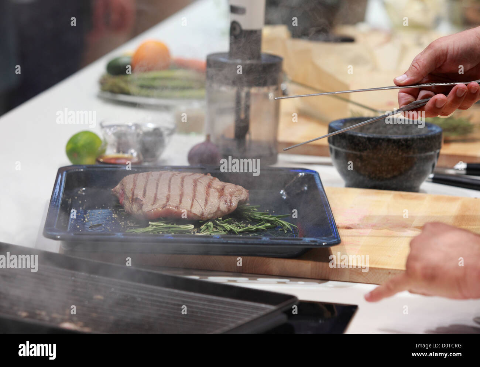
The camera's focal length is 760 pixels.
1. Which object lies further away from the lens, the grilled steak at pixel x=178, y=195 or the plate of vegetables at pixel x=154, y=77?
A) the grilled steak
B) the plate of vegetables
B
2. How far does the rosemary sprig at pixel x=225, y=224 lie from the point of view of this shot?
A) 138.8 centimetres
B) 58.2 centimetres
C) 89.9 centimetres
C
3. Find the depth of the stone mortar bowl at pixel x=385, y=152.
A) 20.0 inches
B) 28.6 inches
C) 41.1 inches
C
